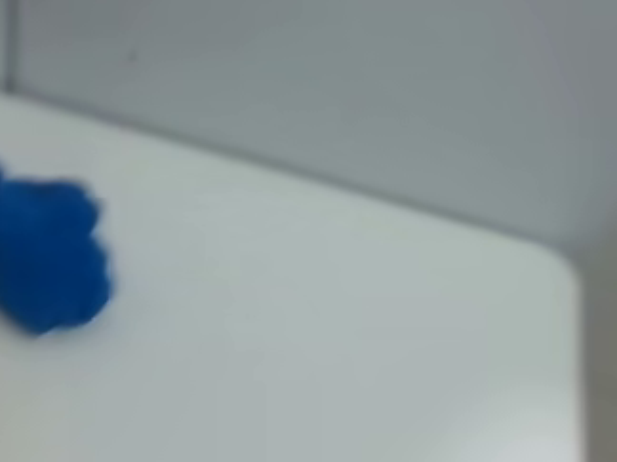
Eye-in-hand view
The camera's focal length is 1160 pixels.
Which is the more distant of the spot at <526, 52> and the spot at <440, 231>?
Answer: It's the spot at <440, 231>.
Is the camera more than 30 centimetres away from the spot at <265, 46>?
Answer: Yes
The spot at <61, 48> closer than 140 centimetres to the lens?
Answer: Yes
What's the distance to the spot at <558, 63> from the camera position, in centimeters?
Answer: The camera is 67.7 centimetres from the spot at <558, 63>.
